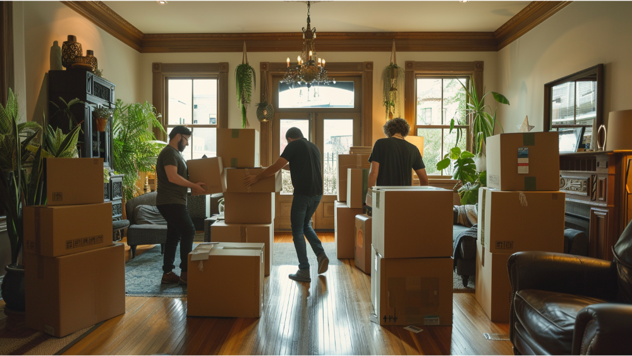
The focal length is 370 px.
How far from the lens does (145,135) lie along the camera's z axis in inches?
197

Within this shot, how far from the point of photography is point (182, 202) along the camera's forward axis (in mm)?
3096

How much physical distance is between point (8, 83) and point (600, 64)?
5.30m

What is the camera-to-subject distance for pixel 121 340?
84.5 inches

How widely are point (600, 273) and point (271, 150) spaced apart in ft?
15.0

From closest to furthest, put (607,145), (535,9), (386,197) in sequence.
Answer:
(386,197) < (607,145) < (535,9)

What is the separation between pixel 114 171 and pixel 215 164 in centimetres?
203

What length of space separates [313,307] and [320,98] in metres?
3.88

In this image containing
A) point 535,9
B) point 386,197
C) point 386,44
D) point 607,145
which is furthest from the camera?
point 386,44

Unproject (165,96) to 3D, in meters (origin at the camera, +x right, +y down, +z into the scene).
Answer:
(-2.40, -1.30, 5.93)

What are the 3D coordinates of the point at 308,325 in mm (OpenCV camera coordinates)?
(-46, 936, 2348)

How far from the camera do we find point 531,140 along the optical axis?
2387mm

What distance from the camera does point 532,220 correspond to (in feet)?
7.86

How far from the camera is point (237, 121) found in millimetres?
5789

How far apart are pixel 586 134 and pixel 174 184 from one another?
12.9 feet

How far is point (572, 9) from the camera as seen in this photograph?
3.95m

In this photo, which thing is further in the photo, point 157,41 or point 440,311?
point 157,41

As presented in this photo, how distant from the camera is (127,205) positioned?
169 inches

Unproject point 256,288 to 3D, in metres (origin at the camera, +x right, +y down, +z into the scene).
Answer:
(-0.39, 0.74, 2.47)

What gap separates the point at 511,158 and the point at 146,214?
3783mm

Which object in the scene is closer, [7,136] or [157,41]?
[7,136]

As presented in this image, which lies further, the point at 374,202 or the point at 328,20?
the point at 328,20

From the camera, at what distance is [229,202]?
344 cm
